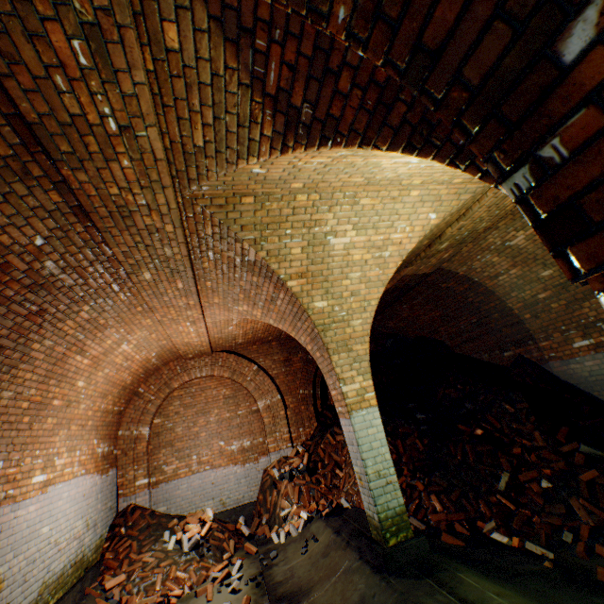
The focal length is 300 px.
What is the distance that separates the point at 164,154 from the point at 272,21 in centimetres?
134

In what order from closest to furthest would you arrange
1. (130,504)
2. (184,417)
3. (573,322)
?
(573,322) → (130,504) → (184,417)

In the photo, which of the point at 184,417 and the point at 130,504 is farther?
the point at 184,417

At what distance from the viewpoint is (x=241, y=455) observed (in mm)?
8766

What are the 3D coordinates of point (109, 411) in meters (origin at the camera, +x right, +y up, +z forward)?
(-4.55, -2.58, 7.15)

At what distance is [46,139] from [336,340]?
3.79 metres

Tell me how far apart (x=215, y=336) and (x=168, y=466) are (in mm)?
3903

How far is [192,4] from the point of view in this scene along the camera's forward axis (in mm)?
1709

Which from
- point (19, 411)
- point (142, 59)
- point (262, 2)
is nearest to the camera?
point (262, 2)

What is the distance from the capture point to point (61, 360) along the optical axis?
467 cm

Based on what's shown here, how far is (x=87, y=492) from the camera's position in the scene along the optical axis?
605 centimetres

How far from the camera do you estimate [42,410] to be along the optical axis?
466 centimetres

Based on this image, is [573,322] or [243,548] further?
[243,548]

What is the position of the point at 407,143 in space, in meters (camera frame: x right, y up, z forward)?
(0.64, 0.97, 1.84)

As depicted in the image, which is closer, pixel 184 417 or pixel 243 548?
pixel 243 548

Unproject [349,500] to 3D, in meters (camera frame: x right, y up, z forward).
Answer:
(1.02, -4.26, 6.48)

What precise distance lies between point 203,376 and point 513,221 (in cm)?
855

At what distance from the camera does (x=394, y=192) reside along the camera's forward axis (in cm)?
387

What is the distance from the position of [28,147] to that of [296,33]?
7.06ft

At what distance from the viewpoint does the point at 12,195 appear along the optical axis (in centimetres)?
253

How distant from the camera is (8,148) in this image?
2.23 m

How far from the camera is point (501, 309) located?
705 cm

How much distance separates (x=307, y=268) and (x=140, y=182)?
2.22 meters
